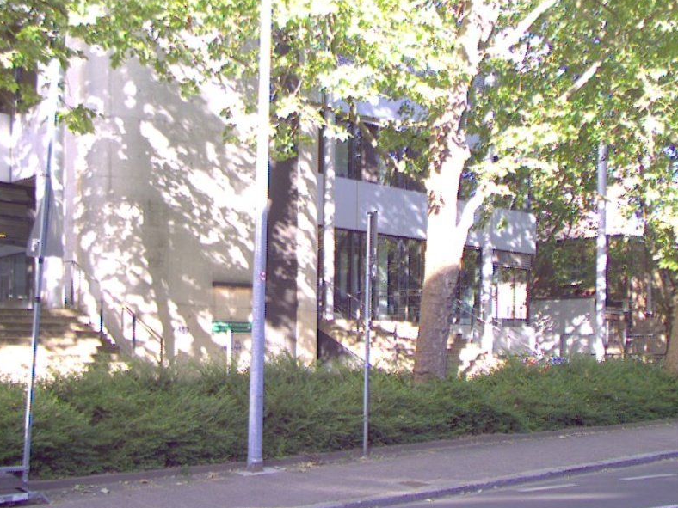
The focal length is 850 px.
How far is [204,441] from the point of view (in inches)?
387

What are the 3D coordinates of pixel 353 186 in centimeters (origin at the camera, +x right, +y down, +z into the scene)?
(45, -223, 3030)

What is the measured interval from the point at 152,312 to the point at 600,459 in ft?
33.9

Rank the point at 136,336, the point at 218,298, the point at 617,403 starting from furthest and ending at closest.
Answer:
the point at 218,298
the point at 136,336
the point at 617,403

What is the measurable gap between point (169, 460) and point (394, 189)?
75.3 feet

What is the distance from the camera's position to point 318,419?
11.3m

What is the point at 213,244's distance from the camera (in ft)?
65.4

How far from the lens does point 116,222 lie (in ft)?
60.9

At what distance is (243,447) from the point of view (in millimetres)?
10203

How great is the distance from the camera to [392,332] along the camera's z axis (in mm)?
24254

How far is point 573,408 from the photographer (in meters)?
15.4

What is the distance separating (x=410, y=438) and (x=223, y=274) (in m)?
8.85

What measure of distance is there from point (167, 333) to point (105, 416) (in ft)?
30.0

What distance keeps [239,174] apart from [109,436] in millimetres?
12093

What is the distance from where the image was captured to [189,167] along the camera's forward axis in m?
19.6

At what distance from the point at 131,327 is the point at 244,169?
4.81 metres

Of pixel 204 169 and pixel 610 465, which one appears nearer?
pixel 610 465

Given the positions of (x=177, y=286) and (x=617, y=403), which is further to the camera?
(x=177, y=286)

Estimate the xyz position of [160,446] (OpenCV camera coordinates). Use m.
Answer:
(-2.04, 2.10, 9.45)

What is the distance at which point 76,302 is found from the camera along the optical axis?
18621mm

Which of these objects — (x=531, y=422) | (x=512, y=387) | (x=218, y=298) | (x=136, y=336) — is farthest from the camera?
(x=218, y=298)

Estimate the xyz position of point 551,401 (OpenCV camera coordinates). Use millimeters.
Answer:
(3732, 2531, 15287)

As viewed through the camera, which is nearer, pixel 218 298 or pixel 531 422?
pixel 531 422
